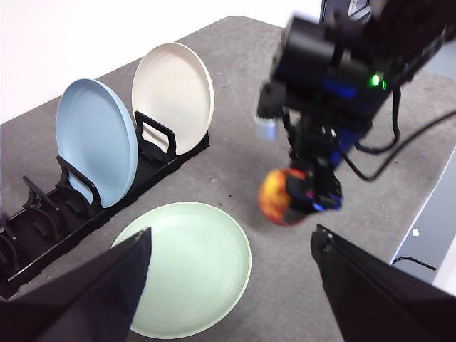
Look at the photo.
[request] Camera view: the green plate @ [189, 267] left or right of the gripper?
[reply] left
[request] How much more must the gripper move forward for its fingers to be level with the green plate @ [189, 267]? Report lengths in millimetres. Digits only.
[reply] 274
